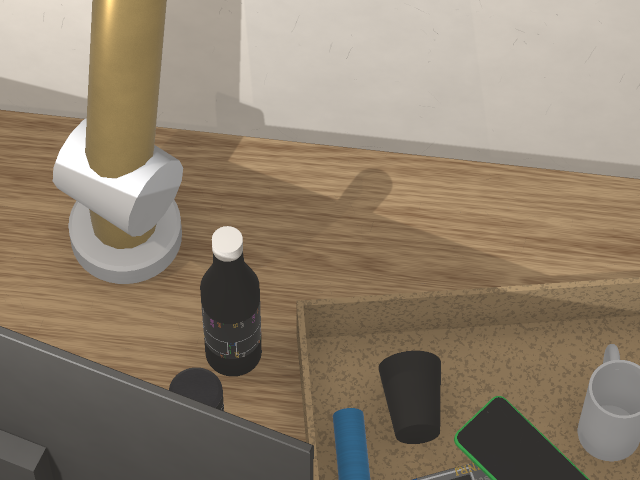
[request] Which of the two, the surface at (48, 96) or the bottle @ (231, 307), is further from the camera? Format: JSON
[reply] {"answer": "surface at (48, 96)"}
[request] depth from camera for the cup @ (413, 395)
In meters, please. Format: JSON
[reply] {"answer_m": 2.15}
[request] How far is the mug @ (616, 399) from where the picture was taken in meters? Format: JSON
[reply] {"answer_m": 2.19}
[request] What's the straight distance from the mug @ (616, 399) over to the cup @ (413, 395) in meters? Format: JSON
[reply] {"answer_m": 0.22}
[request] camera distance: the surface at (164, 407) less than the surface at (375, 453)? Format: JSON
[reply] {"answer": true}
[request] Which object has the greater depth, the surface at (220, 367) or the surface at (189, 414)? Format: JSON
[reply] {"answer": "surface at (220, 367)"}
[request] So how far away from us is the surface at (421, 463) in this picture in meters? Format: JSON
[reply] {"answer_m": 2.18}
